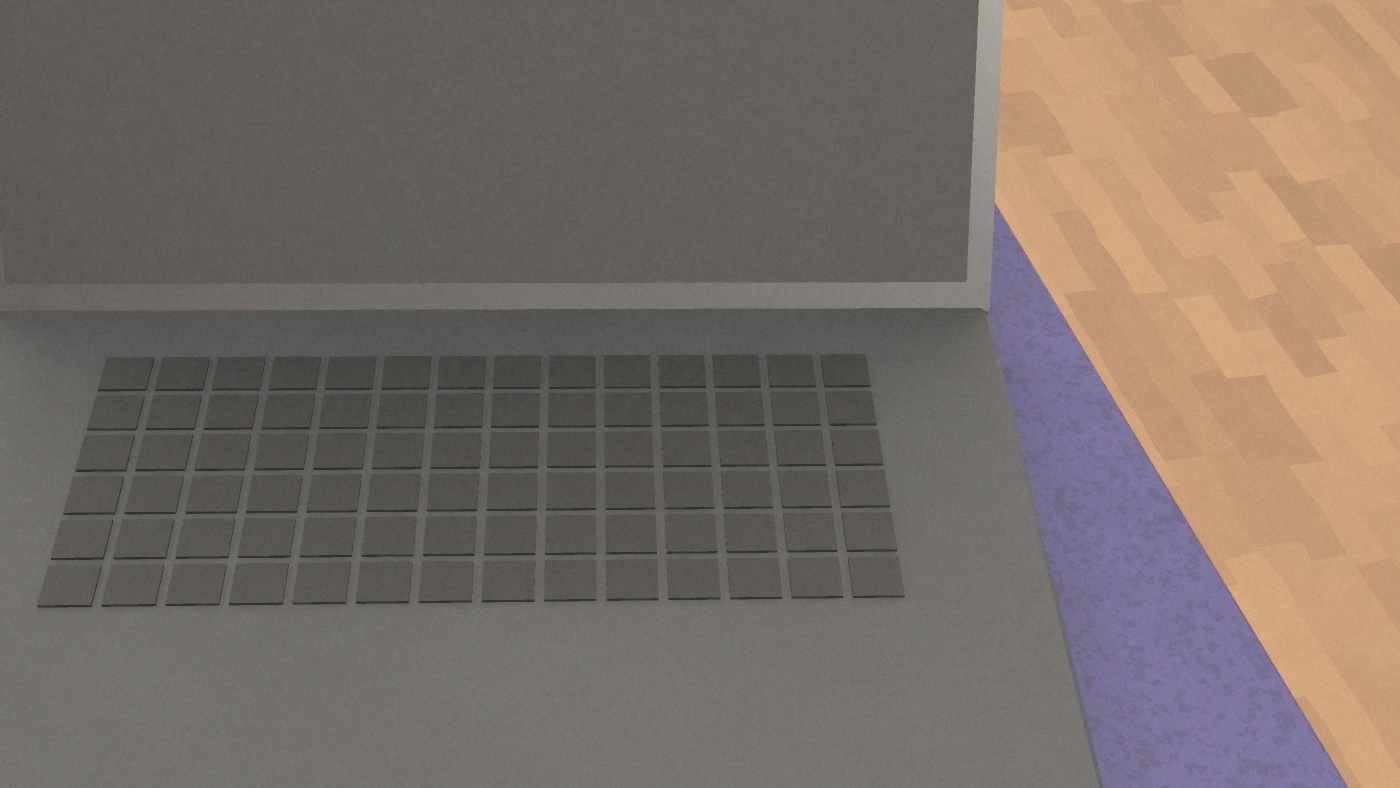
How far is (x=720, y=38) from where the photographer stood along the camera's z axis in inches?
25.32

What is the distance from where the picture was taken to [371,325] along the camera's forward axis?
2.145 feet

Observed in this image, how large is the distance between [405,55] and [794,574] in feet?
0.74

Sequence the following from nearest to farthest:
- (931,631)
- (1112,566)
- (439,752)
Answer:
(439,752)
(931,631)
(1112,566)

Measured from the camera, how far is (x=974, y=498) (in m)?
0.60

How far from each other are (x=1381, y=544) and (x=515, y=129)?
140.4 cm

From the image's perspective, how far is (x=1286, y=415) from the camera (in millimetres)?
1949

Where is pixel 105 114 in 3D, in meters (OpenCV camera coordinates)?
(-0.205, -0.097, 0.638)

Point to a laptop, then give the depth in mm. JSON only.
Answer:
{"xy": [513, 401], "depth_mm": 627}

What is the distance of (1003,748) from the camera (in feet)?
1.74

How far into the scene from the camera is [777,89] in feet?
2.13

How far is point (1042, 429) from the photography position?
2.114 feet

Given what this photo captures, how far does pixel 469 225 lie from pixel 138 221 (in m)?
0.12

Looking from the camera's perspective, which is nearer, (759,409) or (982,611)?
(982,611)

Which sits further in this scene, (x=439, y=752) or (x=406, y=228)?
(x=406, y=228)

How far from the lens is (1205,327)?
6.720ft

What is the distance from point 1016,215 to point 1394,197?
47.0 centimetres

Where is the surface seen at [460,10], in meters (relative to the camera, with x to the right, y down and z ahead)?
(-0.083, -0.132, 0.636)
